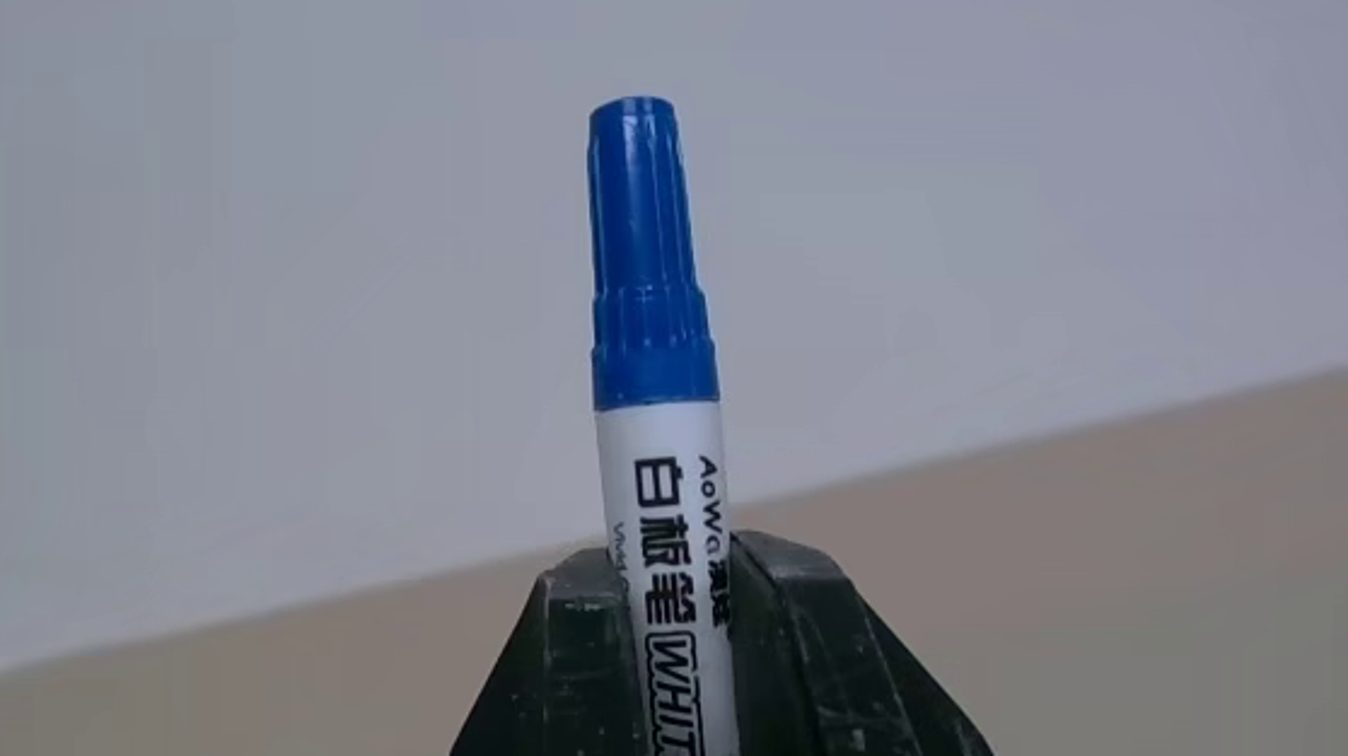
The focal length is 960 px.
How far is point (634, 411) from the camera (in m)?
0.092
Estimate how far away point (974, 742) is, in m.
0.066
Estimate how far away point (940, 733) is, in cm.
6.6
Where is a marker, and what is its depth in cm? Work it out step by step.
Location: (653, 356)
Endpoints: (619, 574), (728, 564)
Size in the image = √((728 − 619)² + (574 − 564)²) = 109 px
Physical size ≈ 1.0 cm
Depth = focal length × physical size ÷ size in the image = 960 × 1.0 ÷ 109 = 8.8 cm
